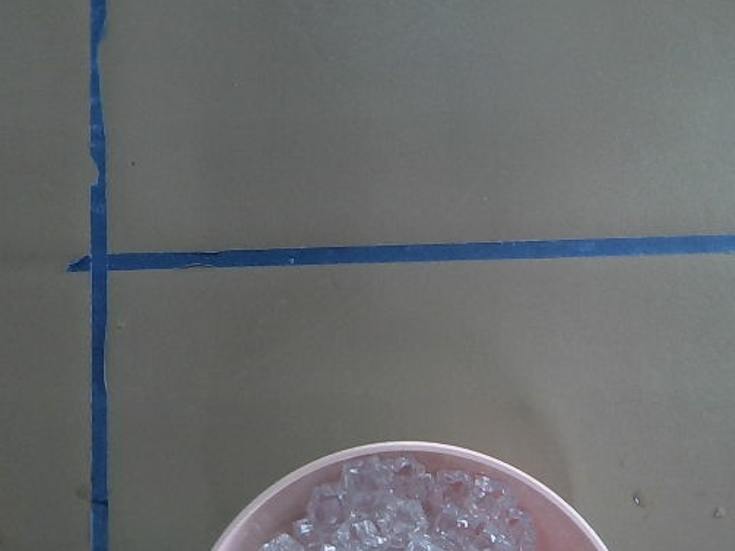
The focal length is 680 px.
* **the spot at pixel column 222, row 477 depth estimate:** 39.2 cm
* **the spot at pixel column 615, row 41 depth from viewpoint:** 39.1 cm
* **the spot at pixel column 373, row 300 camera depth:** 39.2 cm
* **estimated depth of the spot at pixel column 631, row 217:** 38.5 cm
